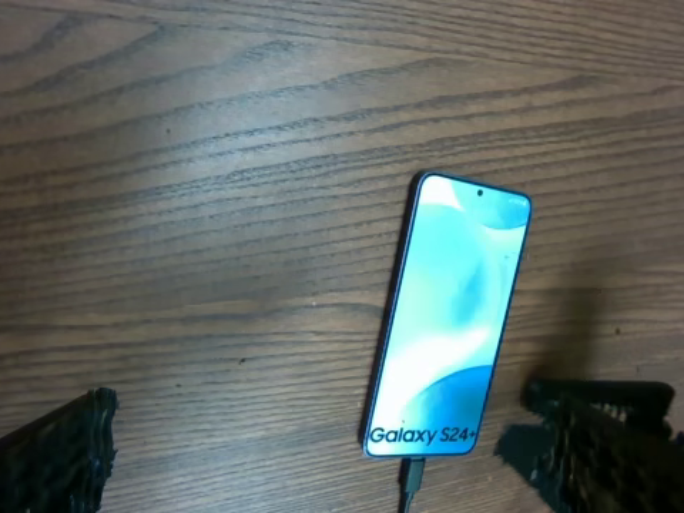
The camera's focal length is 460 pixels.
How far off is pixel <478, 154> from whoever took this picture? Around 253 mm
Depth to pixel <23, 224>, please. Around 182 mm
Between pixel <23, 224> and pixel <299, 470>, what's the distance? Around 178 mm
